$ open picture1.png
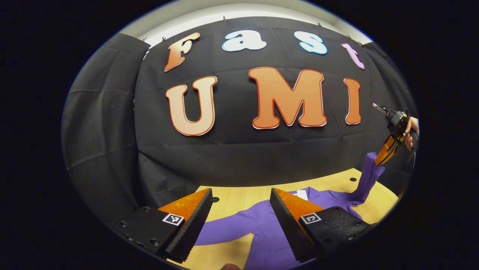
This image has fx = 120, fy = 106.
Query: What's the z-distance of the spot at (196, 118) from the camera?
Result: 58.6 cm
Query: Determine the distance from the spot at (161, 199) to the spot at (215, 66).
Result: 107.8 cm
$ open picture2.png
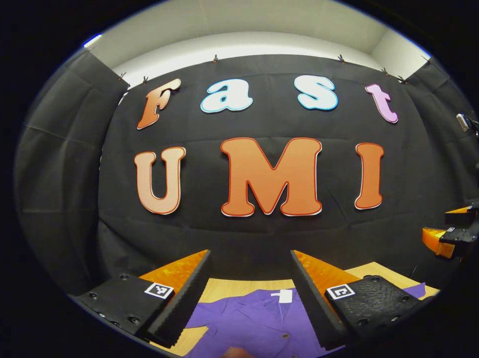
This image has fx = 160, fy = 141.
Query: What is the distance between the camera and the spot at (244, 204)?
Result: 58.0 cm
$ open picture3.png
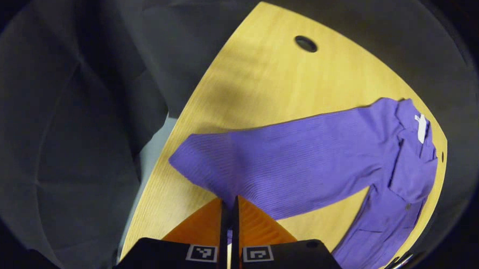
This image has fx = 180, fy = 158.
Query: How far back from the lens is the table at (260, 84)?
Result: 24.0 cm
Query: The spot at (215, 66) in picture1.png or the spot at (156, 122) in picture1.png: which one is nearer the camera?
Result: the spot at (215, 66) in picture1.png
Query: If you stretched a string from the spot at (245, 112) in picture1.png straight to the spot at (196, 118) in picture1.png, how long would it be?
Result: 25.3 cm
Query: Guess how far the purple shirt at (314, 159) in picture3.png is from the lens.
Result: 22.3 cm
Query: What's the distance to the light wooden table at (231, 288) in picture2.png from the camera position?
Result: 56.8 cm
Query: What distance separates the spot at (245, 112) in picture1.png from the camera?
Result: 53.7 cm
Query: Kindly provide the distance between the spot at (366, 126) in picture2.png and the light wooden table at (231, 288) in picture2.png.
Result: 103.4 cm
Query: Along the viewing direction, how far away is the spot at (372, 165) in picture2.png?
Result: 47.6 cm
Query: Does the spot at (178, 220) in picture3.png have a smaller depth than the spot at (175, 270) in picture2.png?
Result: no
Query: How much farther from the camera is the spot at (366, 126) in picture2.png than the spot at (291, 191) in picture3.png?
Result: 29.4 cm
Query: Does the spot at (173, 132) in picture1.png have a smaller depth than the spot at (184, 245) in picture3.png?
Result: no
